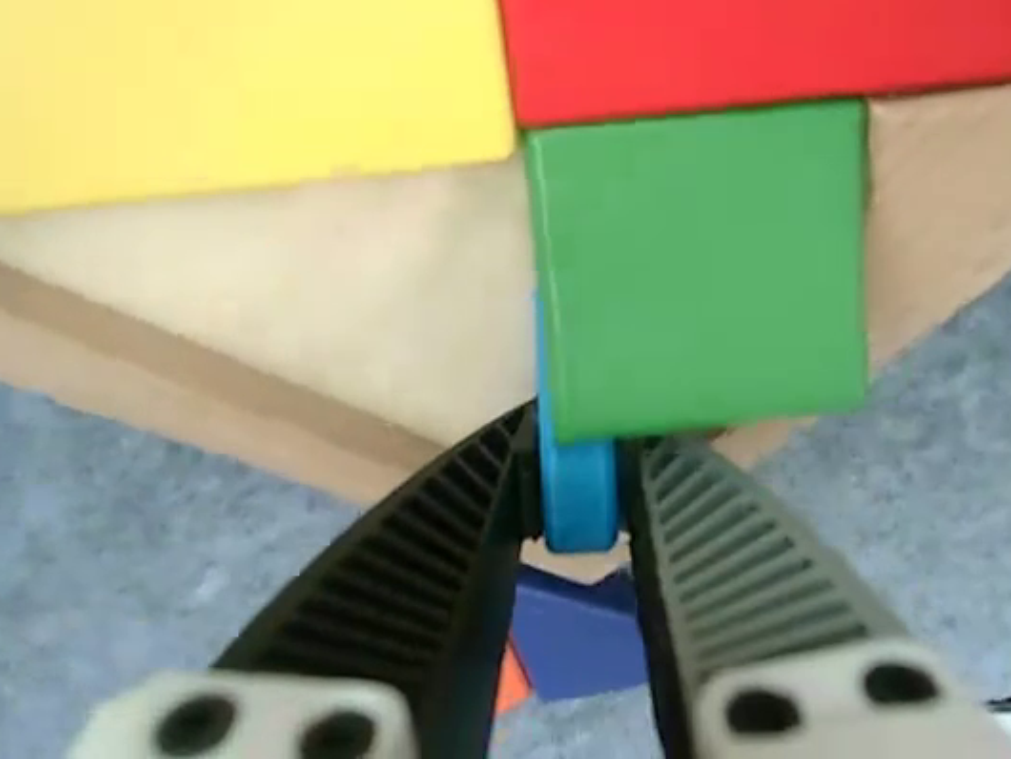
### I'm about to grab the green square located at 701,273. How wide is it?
Approximately 36 millimetres.

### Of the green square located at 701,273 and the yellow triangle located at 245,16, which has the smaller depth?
It looks like the yellow triangle is nearer.

